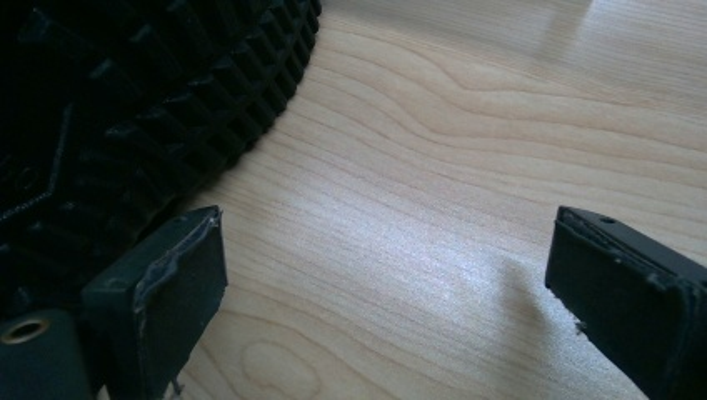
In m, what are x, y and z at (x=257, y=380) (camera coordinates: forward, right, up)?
(0.104, -0.027, -0.052)

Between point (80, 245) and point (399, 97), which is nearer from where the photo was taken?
point (80, 245)

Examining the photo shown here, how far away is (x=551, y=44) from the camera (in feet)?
0.494

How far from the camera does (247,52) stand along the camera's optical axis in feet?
0.376

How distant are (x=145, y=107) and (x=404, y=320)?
0.093 metres

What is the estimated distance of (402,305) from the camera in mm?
109

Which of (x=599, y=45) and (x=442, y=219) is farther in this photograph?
(x=599, y=45)

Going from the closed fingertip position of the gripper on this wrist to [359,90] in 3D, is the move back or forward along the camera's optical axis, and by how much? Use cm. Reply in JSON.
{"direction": "forward", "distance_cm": 3.6}

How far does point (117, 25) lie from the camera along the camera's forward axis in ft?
0.262

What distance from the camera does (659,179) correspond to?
12.0 centimetres

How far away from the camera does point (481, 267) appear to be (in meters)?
0.112

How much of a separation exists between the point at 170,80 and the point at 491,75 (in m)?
0.117

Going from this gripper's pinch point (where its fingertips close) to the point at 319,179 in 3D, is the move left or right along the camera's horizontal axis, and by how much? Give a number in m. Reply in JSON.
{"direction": "left", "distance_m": 0.021}

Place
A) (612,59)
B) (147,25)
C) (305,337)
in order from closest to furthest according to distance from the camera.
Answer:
(147,25)
(305,337)
(612,59)

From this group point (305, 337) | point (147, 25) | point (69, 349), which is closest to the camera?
point (69, 349)

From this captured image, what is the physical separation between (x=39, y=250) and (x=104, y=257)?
0.042ft

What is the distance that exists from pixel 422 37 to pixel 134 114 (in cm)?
12.0

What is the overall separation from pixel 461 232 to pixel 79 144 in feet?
0.350

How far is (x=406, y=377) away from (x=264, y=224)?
2.60 inches

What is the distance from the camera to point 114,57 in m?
0.082

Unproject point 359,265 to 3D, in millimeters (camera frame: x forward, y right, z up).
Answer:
(116, 2, -21)

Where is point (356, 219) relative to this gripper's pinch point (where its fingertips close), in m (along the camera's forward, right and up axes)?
(0.011, -0.008, 0.000)

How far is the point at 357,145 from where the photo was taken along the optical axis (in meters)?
0.136

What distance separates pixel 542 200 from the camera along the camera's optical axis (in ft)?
0.395

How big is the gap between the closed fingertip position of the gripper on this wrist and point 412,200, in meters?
0.018

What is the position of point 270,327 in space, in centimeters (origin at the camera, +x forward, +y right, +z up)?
(11.0, -2.5, -3.9)
